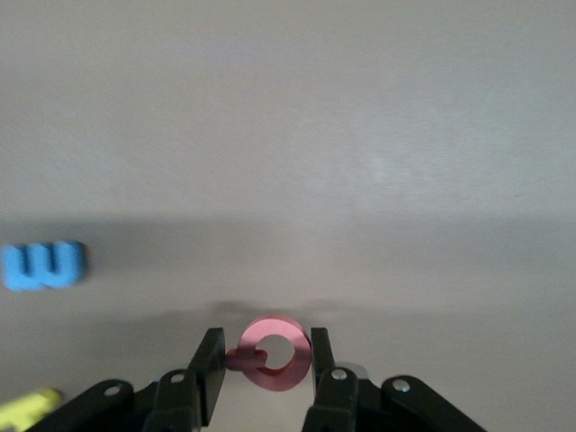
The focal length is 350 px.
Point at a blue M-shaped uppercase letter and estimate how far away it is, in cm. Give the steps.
Pixel: (34, 265)
Edges: (42, 243), (45, 286)
Size in pixels = √((45 - 42)² + (286 - 243)²) = 43 px
True size ≈ 2.3 cm
Distance = focal length · true size / size in pixels = 350 · 2.3 / 43 = 18.7 cm
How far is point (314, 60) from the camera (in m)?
0.20
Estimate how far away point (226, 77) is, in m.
0.20
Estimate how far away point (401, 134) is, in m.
0.21
